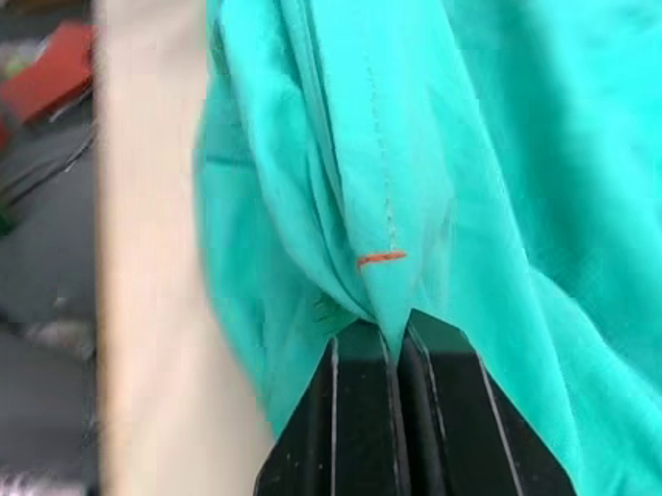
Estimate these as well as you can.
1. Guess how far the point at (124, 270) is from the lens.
0.253 metres.
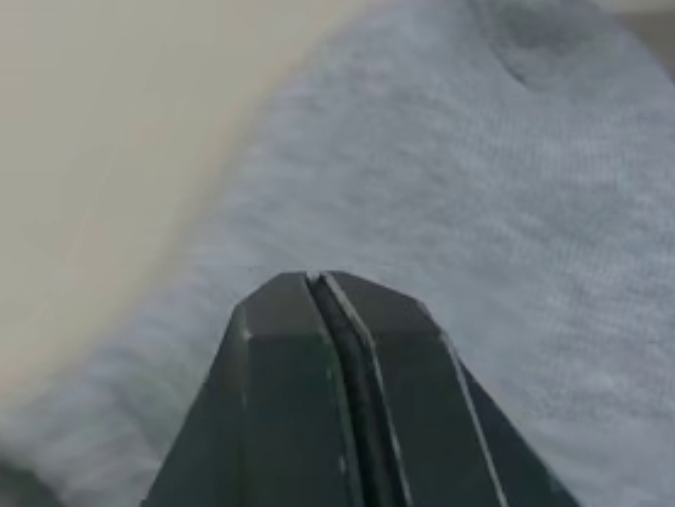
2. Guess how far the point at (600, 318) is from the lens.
0.144 metres.
